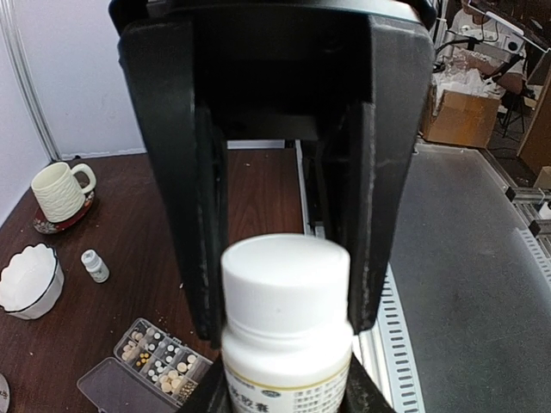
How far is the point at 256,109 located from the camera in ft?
0.331

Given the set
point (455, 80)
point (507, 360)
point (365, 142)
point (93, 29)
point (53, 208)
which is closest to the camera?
point (365, 142)

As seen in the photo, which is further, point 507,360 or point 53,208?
point 53,208

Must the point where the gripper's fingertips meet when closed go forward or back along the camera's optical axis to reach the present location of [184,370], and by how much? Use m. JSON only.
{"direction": "forward", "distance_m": 0.208}

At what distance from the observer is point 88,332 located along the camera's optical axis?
1.068 feet

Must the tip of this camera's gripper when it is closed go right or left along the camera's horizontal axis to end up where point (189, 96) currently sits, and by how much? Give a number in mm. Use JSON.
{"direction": "left", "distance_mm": 21}

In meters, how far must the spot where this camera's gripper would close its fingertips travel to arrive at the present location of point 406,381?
0.292

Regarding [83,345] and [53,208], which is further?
[53,208]

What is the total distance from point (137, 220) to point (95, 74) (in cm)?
41.0

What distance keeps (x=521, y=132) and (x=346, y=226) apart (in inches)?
162.43

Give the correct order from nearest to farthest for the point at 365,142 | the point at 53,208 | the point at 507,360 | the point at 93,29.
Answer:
the point at 365,142, the point at 507,360, the point at 53,208, the point at 93,29

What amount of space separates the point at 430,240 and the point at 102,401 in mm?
554

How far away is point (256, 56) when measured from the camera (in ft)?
0.229

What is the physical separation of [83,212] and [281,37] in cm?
57.7

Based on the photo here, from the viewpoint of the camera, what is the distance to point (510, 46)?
46.5 cm

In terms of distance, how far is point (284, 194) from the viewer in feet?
1.783

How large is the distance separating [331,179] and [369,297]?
45 mm

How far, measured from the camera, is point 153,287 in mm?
389

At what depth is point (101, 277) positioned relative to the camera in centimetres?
38.0

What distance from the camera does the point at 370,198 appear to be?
2.44 inches

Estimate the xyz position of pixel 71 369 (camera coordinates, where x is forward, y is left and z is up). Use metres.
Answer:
(0.282, 0.286, -0.209)

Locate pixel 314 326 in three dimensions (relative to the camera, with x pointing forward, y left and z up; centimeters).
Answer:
(5.5, -0.6, -2.2)

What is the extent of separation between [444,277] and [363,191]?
1.404 feet

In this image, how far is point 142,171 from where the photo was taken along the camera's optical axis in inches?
23.39

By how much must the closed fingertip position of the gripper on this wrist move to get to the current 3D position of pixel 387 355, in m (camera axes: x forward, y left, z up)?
(0.227, -0.131, -0.124)

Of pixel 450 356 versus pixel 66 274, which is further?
pixel 66 274

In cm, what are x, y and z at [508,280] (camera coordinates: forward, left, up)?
(39.0, -39.1, -11.4)
